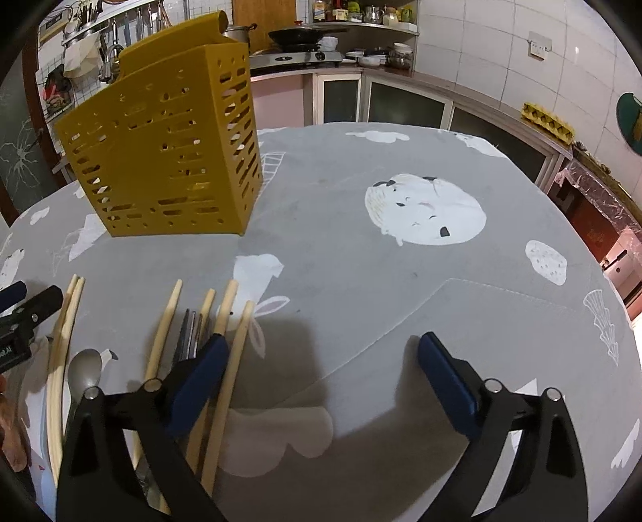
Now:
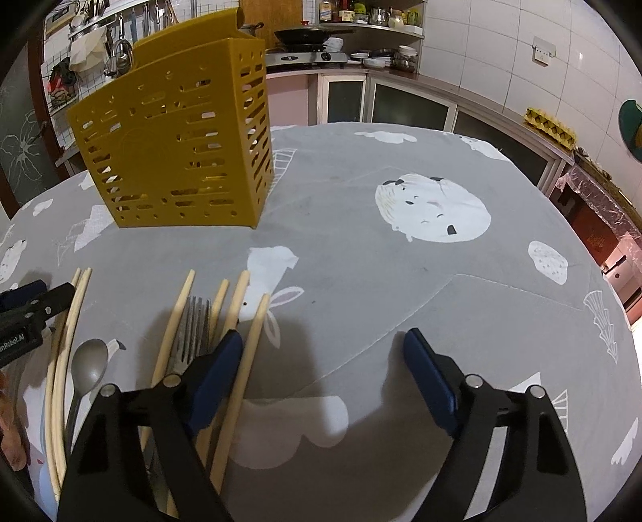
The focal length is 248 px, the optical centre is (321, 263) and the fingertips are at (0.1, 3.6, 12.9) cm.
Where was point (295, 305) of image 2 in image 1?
[280, 314]
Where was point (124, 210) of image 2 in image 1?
[116, 220]
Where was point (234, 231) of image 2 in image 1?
[221, 239]
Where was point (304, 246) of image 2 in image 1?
[291, 253]
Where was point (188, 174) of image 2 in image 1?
[173, 183]
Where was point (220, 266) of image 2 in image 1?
[206, 275]
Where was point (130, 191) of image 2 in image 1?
[120, 201]
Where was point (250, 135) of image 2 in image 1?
[235, 140]
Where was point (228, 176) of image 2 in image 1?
[212, 183]
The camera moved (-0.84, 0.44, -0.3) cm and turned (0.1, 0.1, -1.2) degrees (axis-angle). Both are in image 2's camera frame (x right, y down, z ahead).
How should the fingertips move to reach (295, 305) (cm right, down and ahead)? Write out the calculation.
Same point in image 1: (280, 314)
Lens distortion: small
Corrected for the turn = (280, 314) rotated by (-0.1, -0.1, 1.2) degrees = (278, 314)
Parallax in x = 278 - 295 = -17 px
Pixels from centre = 278 - 321 = -43 px
Depth = (focal length * move right - pixels from centre * move ahead) / parallax = (248 * (-0.84) - (-43) * (-0.3)) / (-17) = (-208.32 - 12.9) / (-17) = -221.22 / (-17) = 13.0 cm
Right of the camera = (x - centre x) * depth / focal length = (295 - 321) * 13.0 / 248 = -1.4 cm
Down from the camera = (y - centre y) * depth / focal length = (305 - 263) * 13.0 / 248 = 2.2 cm
From the fingertips = (right, down, depth) - fingertips = (-1.4, 2.2, 13.0) - (0.1, 3.6, 12.9) = (-1.5, -1.4, 0.1) cm
Would the fingertips close on that exact spot? maybe
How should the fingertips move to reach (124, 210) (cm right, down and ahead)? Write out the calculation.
Same point in image 1: (116, 220)
Lens distortion: too large to triangulate
Depth by eye ≈ 16.2 cm
Right of the camera ≈ -17.2 cm
Down from the camera ≈ -4.6 cm
From the fingertips = (right, down, depth) - fingertips = (-17.2, -4.6, 16.2) - (0.1, 3.6, 12.9) = (-17.3, -8.2, 3.3) cm
Would the fingertips close on that exact spot? no
